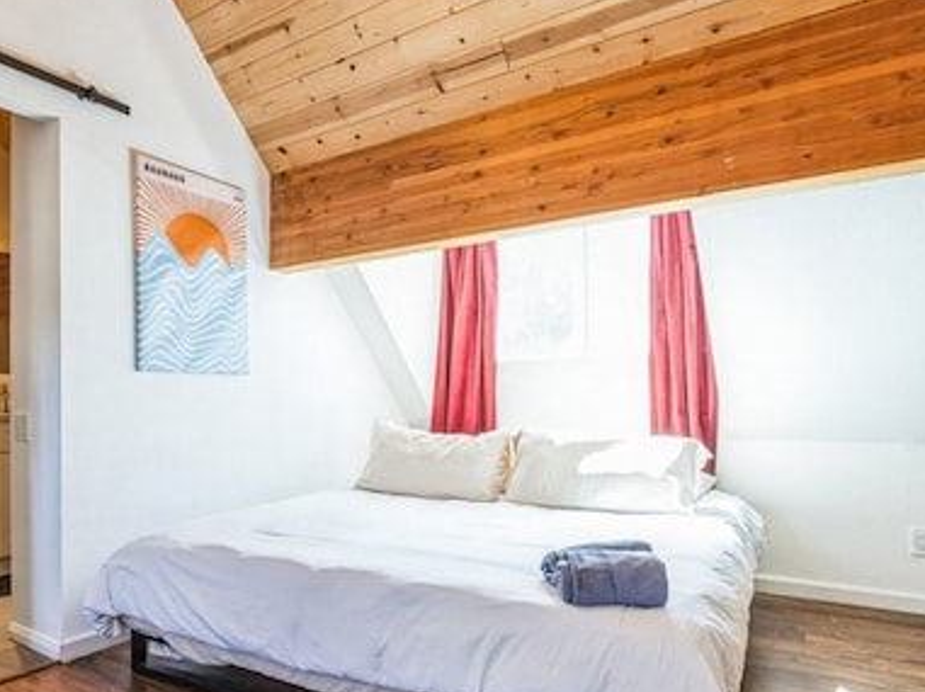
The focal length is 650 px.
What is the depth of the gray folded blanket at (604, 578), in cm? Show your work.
Edges: (542, 575), (668, 575)
Actual size ≈ 31.2 cm
Size in the image = 668 - 542 = 126 px
Distance from the camera = focal length × actual size / size in the image = 650 × 31.2 / 126 = 161.0 cm
